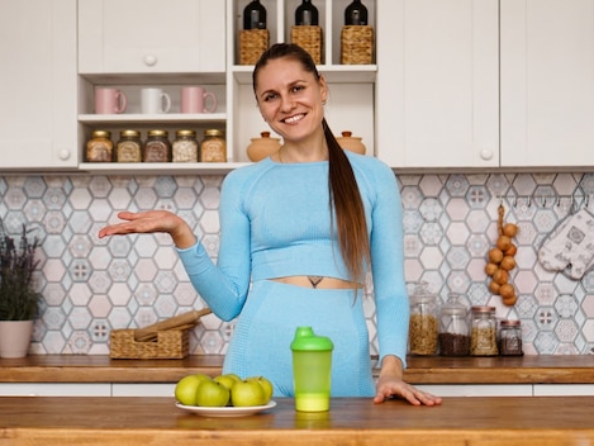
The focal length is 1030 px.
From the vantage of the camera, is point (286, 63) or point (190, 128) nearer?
point (286, 63)

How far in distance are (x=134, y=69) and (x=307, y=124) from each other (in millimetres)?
1463

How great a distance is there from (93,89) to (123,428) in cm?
235

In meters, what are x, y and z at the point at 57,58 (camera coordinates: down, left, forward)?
(-0.58, 0.84, 3.61)

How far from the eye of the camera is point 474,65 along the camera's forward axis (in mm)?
3570

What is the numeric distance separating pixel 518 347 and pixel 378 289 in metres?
1.65

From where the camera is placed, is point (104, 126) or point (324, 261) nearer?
point (324, 261)

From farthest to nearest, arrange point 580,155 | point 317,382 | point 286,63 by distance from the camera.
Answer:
point 580,155, point 286,63, point 317,382

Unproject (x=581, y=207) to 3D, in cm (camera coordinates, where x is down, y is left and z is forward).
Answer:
(-6, -108, 393)

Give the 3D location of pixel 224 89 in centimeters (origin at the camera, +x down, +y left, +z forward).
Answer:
(-51, 27, 391)

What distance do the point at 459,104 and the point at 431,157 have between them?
206 millimetres

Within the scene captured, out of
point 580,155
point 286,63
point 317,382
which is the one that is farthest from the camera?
point 580,155

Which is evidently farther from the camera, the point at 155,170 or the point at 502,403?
the point at 155,170

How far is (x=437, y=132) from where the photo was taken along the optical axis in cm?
356

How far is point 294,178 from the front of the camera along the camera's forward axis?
2362mm

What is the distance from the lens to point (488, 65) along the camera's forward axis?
3.57 m

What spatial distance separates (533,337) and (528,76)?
3.30 ft

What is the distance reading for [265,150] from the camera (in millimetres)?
3618

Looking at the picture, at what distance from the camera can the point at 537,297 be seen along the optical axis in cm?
393

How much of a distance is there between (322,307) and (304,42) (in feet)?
5.23

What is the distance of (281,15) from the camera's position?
3.61 meters

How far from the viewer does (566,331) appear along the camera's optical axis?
3.92 metres

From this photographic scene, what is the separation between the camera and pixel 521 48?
11.7ft
